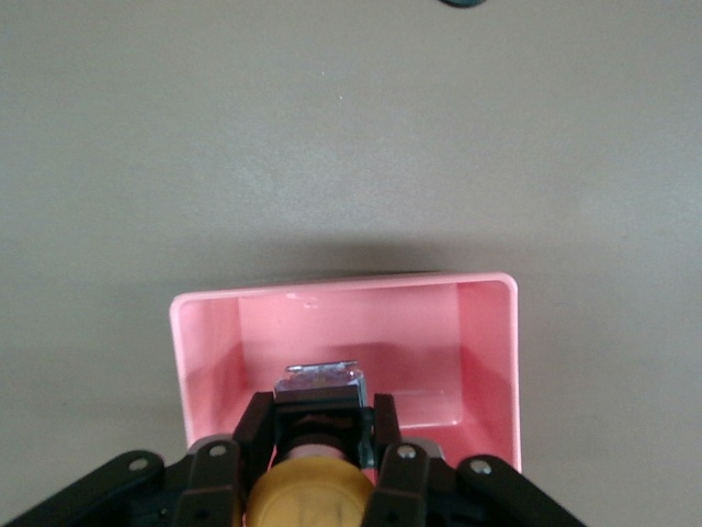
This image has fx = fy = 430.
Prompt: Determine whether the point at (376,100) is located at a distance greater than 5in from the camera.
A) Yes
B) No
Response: A) Yes

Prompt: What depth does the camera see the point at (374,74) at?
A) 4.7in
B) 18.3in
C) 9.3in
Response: C) 9.3in

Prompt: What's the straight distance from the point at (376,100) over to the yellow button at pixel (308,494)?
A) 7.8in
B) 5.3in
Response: A) 7.8in

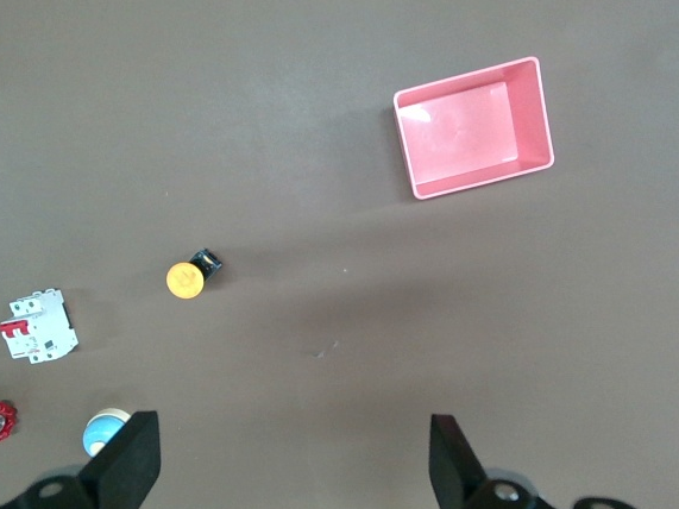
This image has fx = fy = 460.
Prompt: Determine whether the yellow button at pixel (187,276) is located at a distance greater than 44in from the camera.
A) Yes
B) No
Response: B) No

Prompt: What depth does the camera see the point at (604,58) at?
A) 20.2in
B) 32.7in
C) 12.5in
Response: A) 20.2in

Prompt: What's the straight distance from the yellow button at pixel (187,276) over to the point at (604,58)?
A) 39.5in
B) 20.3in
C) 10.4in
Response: B) 20.3in

